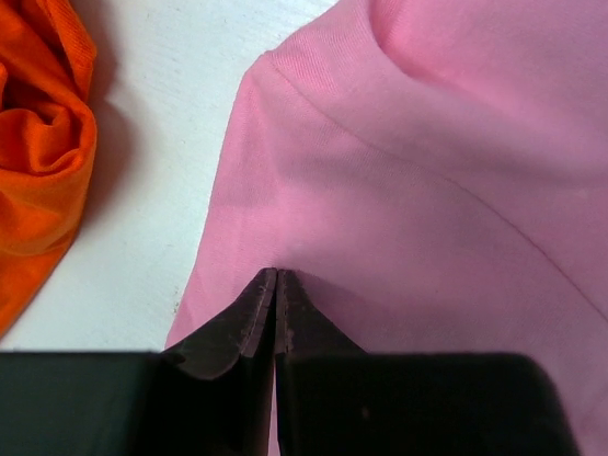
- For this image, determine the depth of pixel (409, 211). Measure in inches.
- 4.7 inches
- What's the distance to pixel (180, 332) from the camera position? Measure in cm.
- 16.0 centimeters
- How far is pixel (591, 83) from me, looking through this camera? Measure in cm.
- 9.9 centimeters
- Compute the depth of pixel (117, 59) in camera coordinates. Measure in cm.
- 14.9 centimeters
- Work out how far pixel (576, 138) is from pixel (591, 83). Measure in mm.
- 13 millimeters
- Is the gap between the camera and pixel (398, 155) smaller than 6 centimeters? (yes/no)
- no
